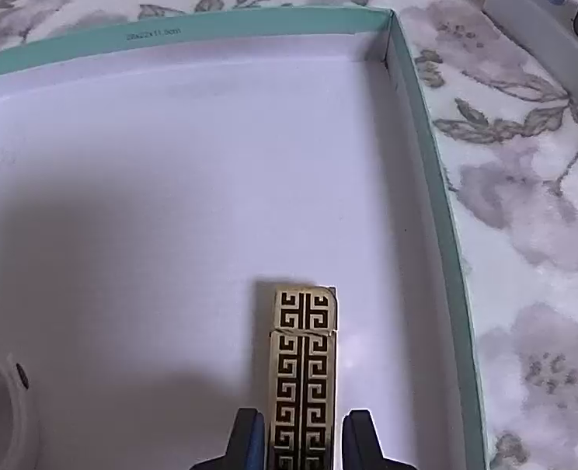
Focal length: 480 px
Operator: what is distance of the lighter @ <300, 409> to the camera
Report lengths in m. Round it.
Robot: Around 0.13 metres
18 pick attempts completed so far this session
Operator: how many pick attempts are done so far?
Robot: 18 pick attempts
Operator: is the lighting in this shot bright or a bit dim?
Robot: a bit dim
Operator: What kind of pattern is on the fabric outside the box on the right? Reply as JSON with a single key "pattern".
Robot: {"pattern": "floral"}
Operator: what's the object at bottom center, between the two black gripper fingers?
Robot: a gold and black lighter
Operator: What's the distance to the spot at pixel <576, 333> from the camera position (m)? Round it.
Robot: Around 0.16 metres
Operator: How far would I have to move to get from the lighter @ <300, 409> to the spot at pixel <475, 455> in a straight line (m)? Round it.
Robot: Around 0.05 metres
